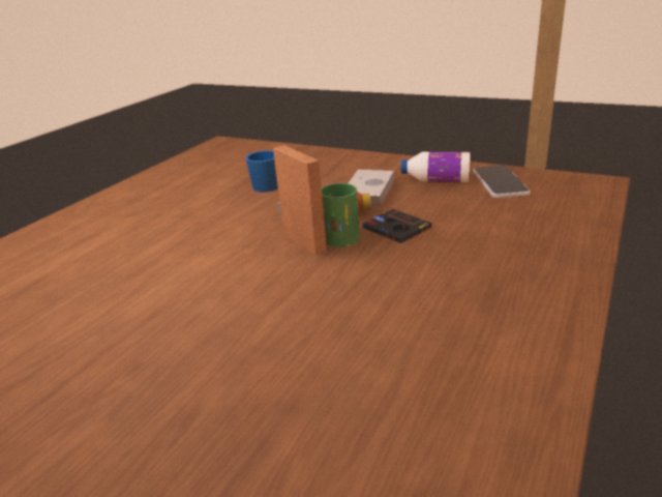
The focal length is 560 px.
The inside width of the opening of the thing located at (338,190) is 0.058 meters.
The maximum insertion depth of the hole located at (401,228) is 0.008 meters.
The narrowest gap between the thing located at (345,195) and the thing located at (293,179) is 0.014 meters.
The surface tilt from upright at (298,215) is 0 deg.
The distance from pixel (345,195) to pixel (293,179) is 0.105 meters.
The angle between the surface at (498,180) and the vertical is 90 deg.
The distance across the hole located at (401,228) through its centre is 0.031 meters.
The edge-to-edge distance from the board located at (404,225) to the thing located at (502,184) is 0.172 meters.
